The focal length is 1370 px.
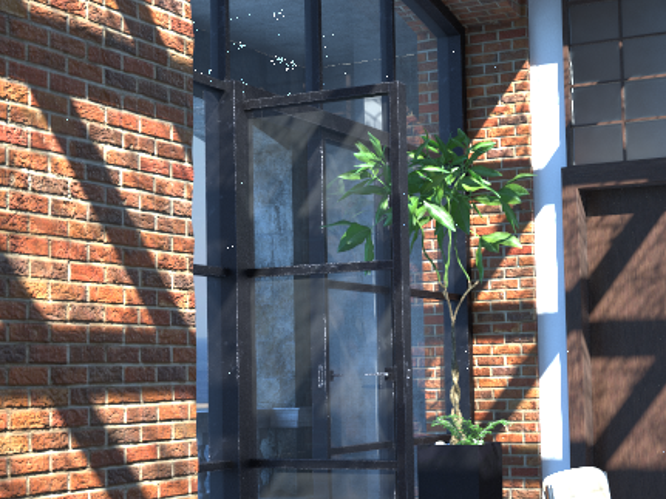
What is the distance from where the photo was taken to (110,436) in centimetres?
447

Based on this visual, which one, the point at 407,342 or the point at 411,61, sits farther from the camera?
the point at 411,61

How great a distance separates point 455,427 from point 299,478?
107 cm

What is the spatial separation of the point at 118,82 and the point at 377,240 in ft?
5.11

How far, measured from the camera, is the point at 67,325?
170 inches

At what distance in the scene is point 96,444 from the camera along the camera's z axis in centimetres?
440

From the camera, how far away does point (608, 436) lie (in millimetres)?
7961

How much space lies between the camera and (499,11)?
822 centimetres

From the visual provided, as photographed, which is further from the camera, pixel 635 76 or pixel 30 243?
pixel 635 76

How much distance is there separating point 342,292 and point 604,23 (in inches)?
122

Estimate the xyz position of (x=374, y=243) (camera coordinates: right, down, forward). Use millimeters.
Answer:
(177, -25, 5786)

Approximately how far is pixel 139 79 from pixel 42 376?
3.72 ft

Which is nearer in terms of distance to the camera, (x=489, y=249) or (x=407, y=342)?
(x=407, y=342)

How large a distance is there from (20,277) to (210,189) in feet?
6.27

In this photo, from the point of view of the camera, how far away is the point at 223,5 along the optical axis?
609 cm

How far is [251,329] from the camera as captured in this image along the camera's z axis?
19.8ft

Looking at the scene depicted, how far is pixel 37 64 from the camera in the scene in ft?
14.0

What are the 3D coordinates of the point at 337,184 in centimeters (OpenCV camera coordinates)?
(2, -28, 589)

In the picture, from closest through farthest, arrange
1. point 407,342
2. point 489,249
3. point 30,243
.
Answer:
point 30,243, point 407,342, point 489,249

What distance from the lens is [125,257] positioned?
4.60m

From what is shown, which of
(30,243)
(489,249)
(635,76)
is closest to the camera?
(30,243)

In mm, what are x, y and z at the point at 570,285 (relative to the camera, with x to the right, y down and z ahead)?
(1393, 209, 7986)

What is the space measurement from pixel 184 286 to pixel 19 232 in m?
0.88
